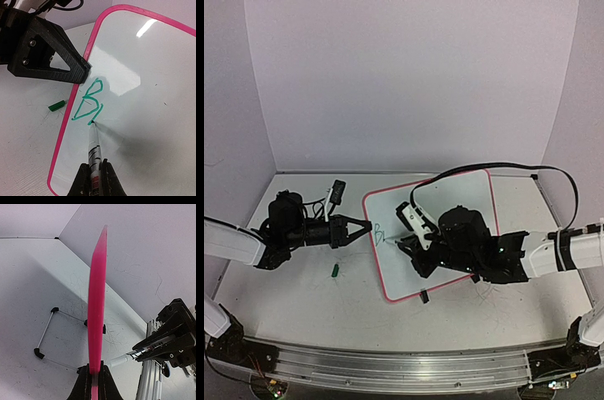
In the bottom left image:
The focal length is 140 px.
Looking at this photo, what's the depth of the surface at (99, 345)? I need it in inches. 2.8 in
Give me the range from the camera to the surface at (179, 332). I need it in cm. 17.5 cm
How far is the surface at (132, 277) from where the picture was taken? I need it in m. 0.713 m
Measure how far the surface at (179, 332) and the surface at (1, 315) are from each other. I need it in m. 0.336 m
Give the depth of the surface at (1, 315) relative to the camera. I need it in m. 0.250 m
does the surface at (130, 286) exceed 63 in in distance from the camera no
